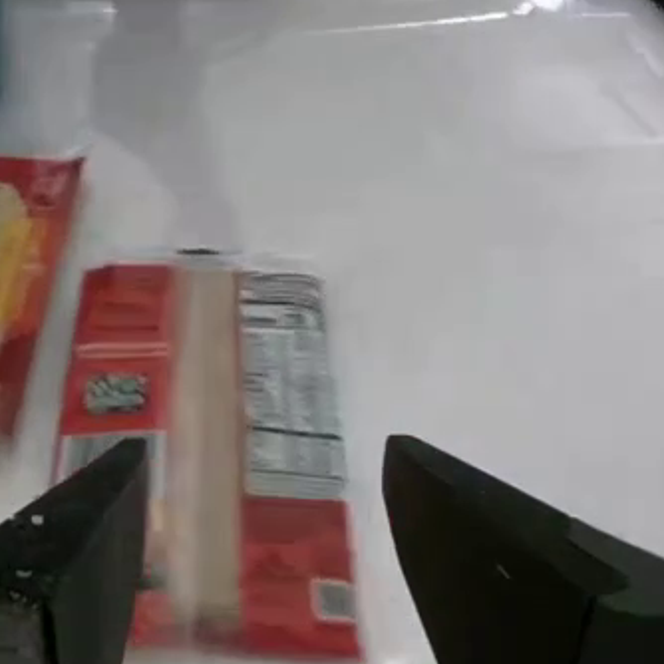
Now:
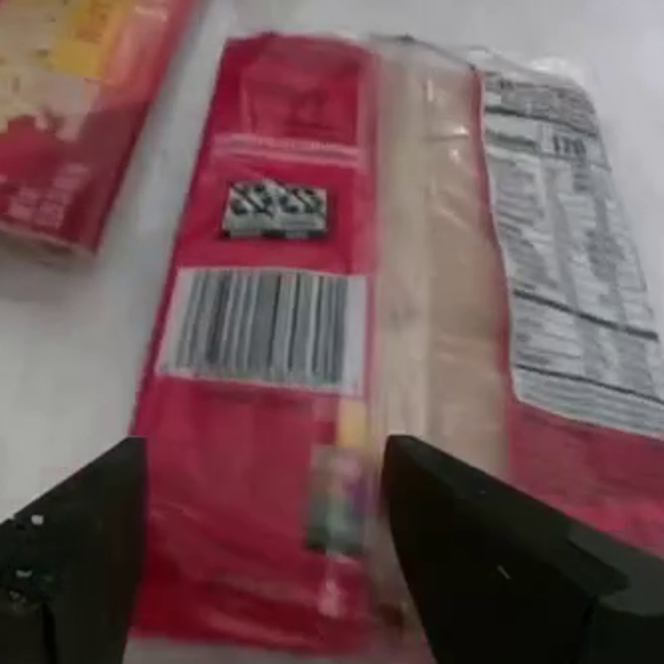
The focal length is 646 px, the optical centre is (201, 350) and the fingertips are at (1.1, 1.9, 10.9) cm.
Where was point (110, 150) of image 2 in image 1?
[15, 368]
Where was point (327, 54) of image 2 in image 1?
[147, 274]
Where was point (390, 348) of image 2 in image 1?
[179, 471]
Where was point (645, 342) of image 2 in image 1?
[331, 442]
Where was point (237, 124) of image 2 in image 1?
[91, 335]
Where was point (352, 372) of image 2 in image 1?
[159, 487]
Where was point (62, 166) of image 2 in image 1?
out of view
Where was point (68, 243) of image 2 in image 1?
out of view
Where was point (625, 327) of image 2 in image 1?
[319, 434]
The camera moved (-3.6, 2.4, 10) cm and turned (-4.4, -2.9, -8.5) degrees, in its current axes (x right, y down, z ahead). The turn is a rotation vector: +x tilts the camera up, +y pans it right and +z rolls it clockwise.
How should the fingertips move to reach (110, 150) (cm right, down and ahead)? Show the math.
In image 1: (15, 368)
Lens distortion: small
With the camera's turn undone = (15, 368) rotated by (4.4, 2.9, 8.5) degrees = (52, 294)
Shift in y = 294 - 150 = 144 px
Pixels from centre = 294 - 350 = -56 px
Depth = (focal length × move down - pixels from centre × move ahead) / shift = (646 × 2.4 - (-56) × 10) / 144 = (1550.4 - (-560)) / 144 = 2110.4 / 144 = 14.7 cm
Right of the camera = (x - centre x) × depth / focal length = (110 - 201) × 14.7 / 646 = -2.1 cm
Down from the camera = (y - centre y) × depth / focal length = (150 - 350) × 14.7 / 646 = -4.6 cm
Offset = (right, down, depth) - fingertips = (-2.1, -4.6, 14.7) - (1.1, 1.9, 10.9) = (-3.2, -6.5, 3.8) cm
Between the fingers? no
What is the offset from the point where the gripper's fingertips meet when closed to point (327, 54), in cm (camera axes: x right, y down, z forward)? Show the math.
In image 1: (147, 274)
Lens distortion: small
With the camera's turn undone = (147, 274) rotated by (4.4, 2.9, 8.5) degrees = (195, 219)
Shift in y = 219 - 54 = 165 px
Pixels from centre = 219 - 350 = -131 px
Depth = (focal length × move down - pixels from centre × move ahead) / shift = (646 × 2.4 - (-131) × 10) / 165 = (1550.4 - (-1310)) / 165 = 2860.4 / 165 = 17.3 cm
Right of the camera = (x - centre x) × depth / focal length = (327 - 201) × 17.3 / 646 = 3.4 cm
Down from the camera = (y - centre y) × depth / focal length = (54 - 350) × 17.3 / 646 = -7.9 cm
Offset = (right, down, depth) - fingertips = (3.4, -7.9, 17.3) - (1.1, 1.9, 10.9) = (2.3, -9.8, 6.4) cm
Between the fingers? no
